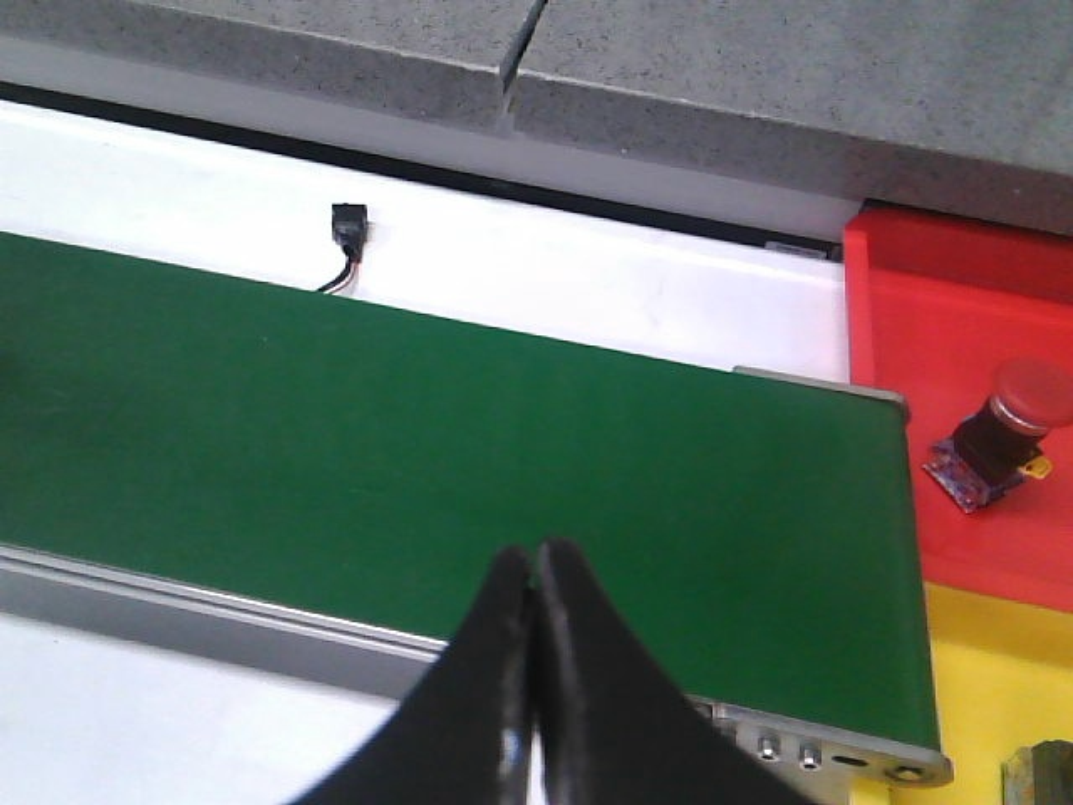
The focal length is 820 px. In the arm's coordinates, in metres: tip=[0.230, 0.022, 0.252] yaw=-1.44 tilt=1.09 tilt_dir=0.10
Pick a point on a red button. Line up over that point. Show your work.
Red button: at (1033, 386)
Where the gripper would land: below the picture
Error right in the picture ~ 0.225 m
Error up in the picture ~ 0.189 m
Picture right, in the arm's axes = (cos(yaw), sin(yaw)) = (cos(-1.44), sin(-1.44)) = (0.130, -0.991)
Picture up, in the arm's axes = (-sin(yaw), cos(yaw)) = (0.991, 0.130)
Move = error right * picture right + error up * picture up = 0.225 * (0.130, -0.991) + 0.189 * (0.991, 0.130) = (0.217, -0.198) m
New position = tip + move = (0.230, 0.022) + (0.217, -0.198) = (0.447, -0.176) m
Distance to move = sqrt(0.217**2 + (-0.198)**2) = 0.294 m
Lined up already (within 0.02 m)? 0.294 >= 0.02, so no
